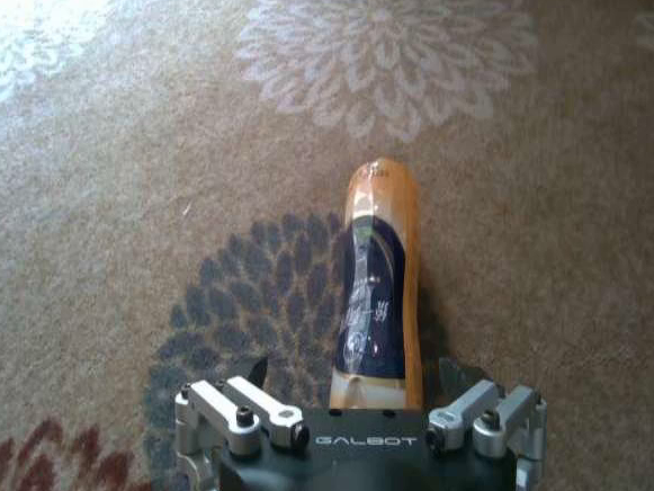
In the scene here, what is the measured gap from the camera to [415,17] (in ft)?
1.895

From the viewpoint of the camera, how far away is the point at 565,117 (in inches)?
17.11

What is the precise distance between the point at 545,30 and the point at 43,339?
68.2 centimetres

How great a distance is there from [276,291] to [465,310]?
0.176 metres

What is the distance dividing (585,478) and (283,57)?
0.514 m

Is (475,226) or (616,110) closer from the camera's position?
(475,226)

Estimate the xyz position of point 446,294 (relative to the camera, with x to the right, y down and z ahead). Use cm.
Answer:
(11.0, 3.4, 33.4)

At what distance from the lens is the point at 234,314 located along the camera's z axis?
34.6 cm

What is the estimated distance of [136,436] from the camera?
288 millimetres

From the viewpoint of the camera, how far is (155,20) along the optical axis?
648 millimetres

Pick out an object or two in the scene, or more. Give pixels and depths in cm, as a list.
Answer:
- bottle (377, 288): 25.7 cm

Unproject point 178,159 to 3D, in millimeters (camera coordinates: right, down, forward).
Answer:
(-186, -81, 463)

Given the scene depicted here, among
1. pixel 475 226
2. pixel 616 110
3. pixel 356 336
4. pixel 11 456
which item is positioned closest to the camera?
pixel 356 336

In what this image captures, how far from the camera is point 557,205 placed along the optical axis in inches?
14.70

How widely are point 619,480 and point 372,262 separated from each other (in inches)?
7.85

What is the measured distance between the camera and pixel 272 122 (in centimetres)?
48.1

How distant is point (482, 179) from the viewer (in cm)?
40.0

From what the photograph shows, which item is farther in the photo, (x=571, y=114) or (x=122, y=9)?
(x=122, y=9)
